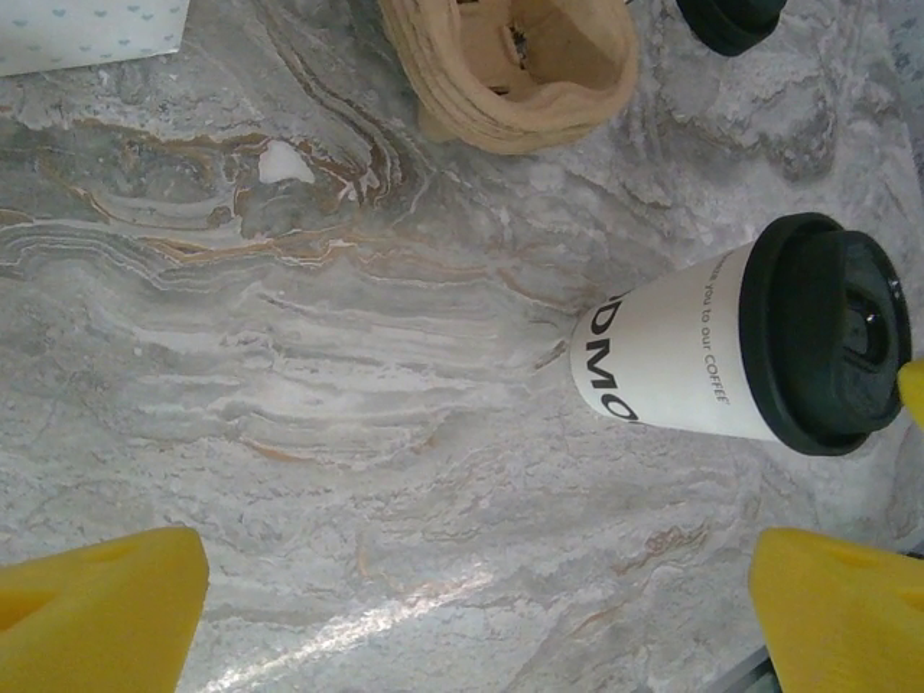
Should the end effector go left or right so it's aligned with the coffee cup seen at (657, 361)? right
How far forward is the coffee cup seen at (657, 361), measured from the fingertips along where the gripper points (metres)? Leave out the unit. 0.139
